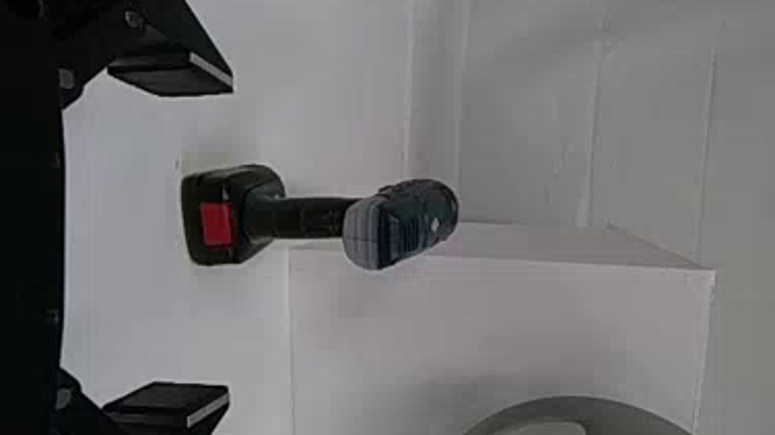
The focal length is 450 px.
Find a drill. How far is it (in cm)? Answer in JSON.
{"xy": [390, 225], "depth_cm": 25.9}
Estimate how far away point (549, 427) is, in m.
0.358
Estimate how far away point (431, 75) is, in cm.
97.8
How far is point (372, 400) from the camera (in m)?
0.459
